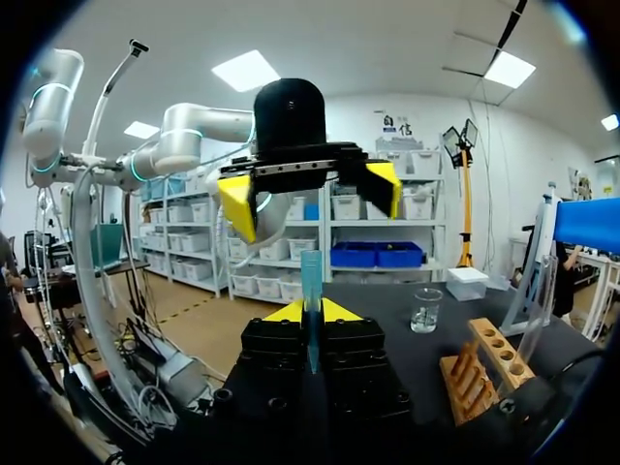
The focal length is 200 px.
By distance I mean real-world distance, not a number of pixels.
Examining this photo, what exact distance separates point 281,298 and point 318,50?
103.12 inches

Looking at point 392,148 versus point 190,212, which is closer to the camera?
point 392,148

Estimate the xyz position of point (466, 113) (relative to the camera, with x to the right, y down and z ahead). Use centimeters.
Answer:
(202.6, -150.2, 184.2)

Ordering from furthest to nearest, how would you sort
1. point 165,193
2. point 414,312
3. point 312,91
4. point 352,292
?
point 165,193
point 352,292
point 414,312
point 312,91

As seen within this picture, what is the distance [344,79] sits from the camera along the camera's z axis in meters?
1.990

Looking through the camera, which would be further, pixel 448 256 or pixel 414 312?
pixel 448 256

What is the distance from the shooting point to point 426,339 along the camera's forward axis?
12.35 inches

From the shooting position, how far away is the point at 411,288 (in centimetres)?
60.8

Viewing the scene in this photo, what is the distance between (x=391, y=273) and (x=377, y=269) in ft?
1.275

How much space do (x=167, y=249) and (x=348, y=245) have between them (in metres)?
2.736

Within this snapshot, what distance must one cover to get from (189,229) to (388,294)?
328.3cm

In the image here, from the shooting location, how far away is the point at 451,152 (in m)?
1.699

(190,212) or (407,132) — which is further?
(190,212)

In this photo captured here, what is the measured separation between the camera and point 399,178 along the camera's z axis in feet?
5.604

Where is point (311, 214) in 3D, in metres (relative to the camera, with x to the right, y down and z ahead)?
(-0.027, -0.118, 2.002)

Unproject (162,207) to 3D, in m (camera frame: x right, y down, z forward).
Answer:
(-2.743, -0.340, 2.945)

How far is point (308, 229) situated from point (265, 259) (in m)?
0.630

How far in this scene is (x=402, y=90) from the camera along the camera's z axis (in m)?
2.045

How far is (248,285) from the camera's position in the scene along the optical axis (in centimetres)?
215.2

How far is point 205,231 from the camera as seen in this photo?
2845 mm

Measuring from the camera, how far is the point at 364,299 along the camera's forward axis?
0.559 metres

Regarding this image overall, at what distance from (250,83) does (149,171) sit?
2.146m

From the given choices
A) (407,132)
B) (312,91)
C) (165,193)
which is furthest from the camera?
(165,193)
